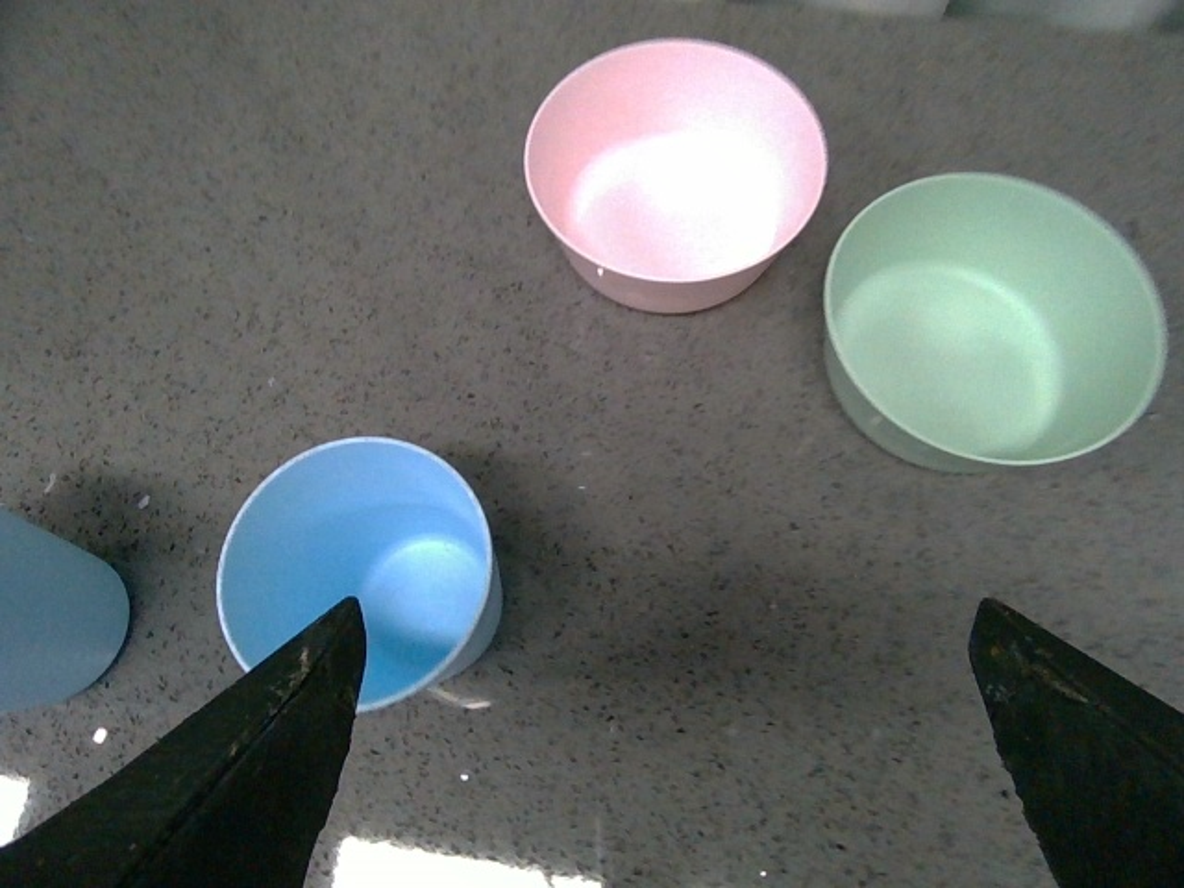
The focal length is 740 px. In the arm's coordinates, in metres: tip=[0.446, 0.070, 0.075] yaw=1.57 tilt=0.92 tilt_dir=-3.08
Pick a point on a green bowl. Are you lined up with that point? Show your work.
Green bowl: at (996, 332)
Where the gripper would land, going straight down: (647, 705)
Error right in the picture: about 0.146 m
Error up in the picture: about 0.147 m
Picture right, in the arm's axes = (cos(yaw), sin(yaw)) = (cos(1.57), sin(1.57)) = (0.001, 1.000)
Picture up, in the arm's axes = (-sin(yaw), cos(yaw)) = (-1.000, 0.001)
Move = error right * picture right + error up * picture up = 0.146 * (0.001, 1.000) + 0.147 * (-1.000, 0.001) = (-0.147, 0.146) m
Goal = tip + move = (0.446, 0.070) + (-0.147, 0.146) = (0.299, 0.216) m
Distance to move = sqrt((-0.147)^2 + 0.146^2) = 0.207 m
Lined up (within 0.02 m)? 0.207 >= 0.02, so no
